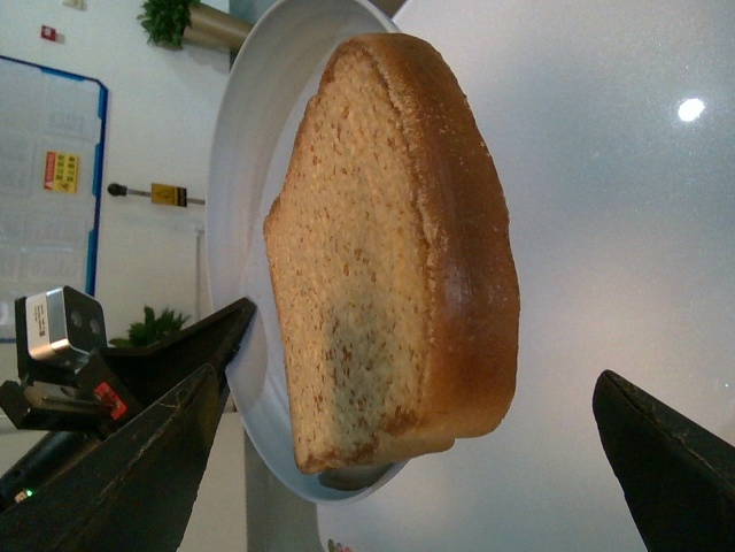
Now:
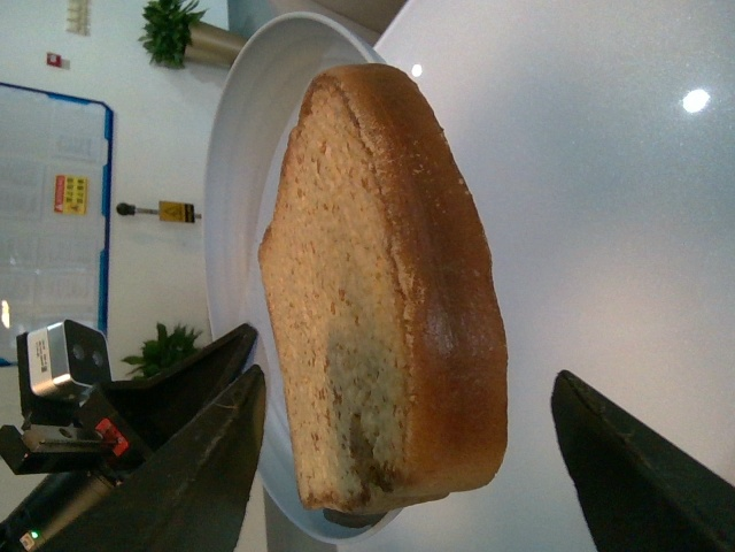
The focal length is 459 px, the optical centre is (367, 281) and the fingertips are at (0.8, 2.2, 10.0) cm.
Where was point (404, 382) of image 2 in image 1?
[424, 326]
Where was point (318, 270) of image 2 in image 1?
[332, 234]
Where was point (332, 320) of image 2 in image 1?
[345, 281]
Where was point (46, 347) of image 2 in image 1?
[44, 312]
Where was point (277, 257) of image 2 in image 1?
[284, 227]
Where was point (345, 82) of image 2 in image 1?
[373, 47]
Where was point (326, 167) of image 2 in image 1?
[348, 131]
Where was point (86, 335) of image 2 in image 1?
[84, 302]
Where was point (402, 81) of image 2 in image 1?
[427, 49]
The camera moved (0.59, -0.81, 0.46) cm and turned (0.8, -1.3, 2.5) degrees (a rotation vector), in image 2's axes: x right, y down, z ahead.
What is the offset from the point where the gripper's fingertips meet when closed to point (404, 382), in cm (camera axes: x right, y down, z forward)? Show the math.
Match in image 1: (424, 326)
Lens distortion: small
Without the rotation = (424, 326) rotated by (-0.8, 1.3, -2.5) degrees = (437, 330)
Parallax in y = 330 − 382 = -52 px
Pixels from centre = 330 − 281 = 49 px
Depth = (focal length × move down − pixels from centre × move ahead) / parallax = (459 × (-0.81) − 49 × 0.46) / (-52) = (-371.79 − 22.54) / (-52) = -394.33 / (-52) = 7.6 cm
Right of the camera = (x − centre x) × depth / focal length = (404 − 367) × 7.6 / 459 = 0.6 cm
Down from the camera = (y − centre y) × depth / focal length = (382 − 281) × 7.6 / 459 = 1.7 cm
Offset = (right, down, depth) − fingertips = (0.6, 1.7, 7.6) − (0.8, 2.2, 10.0) = (-0.2, -0.5, -2.4) cm
Between the fingers? maybe
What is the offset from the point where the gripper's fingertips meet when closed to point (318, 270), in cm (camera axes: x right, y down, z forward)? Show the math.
Match in image 1: (332, 234)
Lens distortion: small
Without the rotation = (332, 234) rotated by (-0.8, 1.3, -2.5) degrees = (341, 242)
Parallax in y = 242 − 270 = -28 px
Pixels from centre = 242 − 281 = -39 px
Depth = (focal length × move down − pixels from centre × move ahead) / parallax = (459 × (-0.81) − (-39) × 0.46) / (-28) = (-371.79 − (-17.94)) / (-28) = -353.85 / (-28) = 12.6 cm
Right of the camera = (x − centre x) × depth / focal length = (318 − 367) × 12.6 / 459 = -1.3 cm
Down from the camera = (y − centre y) × depth / focal length = (270 − 281) × 12.6 / 459 = -0.3 cm
Offset = (right, down, depth) − fingertips = (-1.3, -0.3, 12.6) − (0.8, 2.2, 10.0) = (-2.1, -2.5, 2.6) cm
Between the fingers? no
